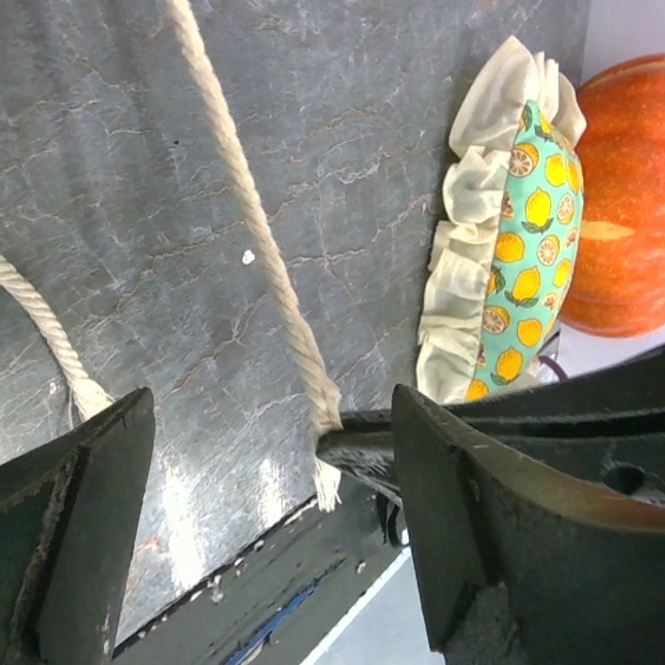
how far sideways is the cream ruffle at (514, 76) from the tool tip
[cm] Number only. Count left as positive. Answer: -14.6
How much left-right adjustment before the fingers are lined up with the fabric at (496, 139), in cm? Number only. Count left as positive. Answer: -13.7
The fabric at (496, 139): how far in front of the fingers, along the direction the hand points, in cm? Number only. Answer: 22.3
Tell me the along-axis distance from the gripper's tips to the cream ruffle at (514, 76). [cm] Number only. Answer: 24.5
